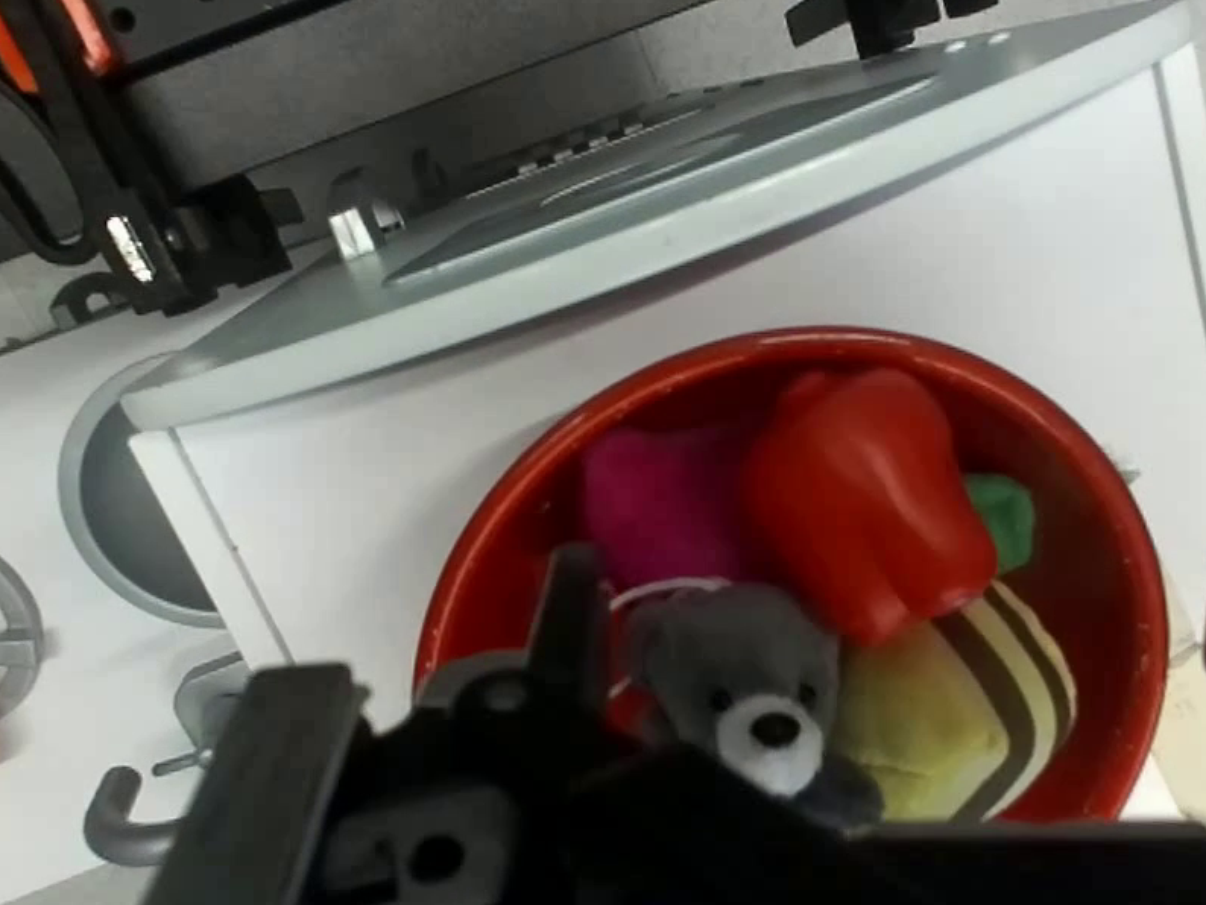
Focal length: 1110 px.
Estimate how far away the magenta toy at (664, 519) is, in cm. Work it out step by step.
Real size ~ 3.1 cm
Opposite edges: (658, 432), (669, 580)
Size in the image = sqrt((669 - 658)**2 + (580 - 432)**2) = 148 px
Depth = focal length * real size / size in the image = 1110 * 3.1 / 148 = 23.2 cm
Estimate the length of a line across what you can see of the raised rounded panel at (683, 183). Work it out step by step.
Real size ~ 24.4 cm
Opposite edges: (137, 381), (1182, 3)
Size in the image = sqrt((1182 - 137)**2 + (381 - 3)**2) = 1111 px
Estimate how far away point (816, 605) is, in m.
0.212
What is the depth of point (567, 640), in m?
0.126
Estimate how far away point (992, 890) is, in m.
0.090
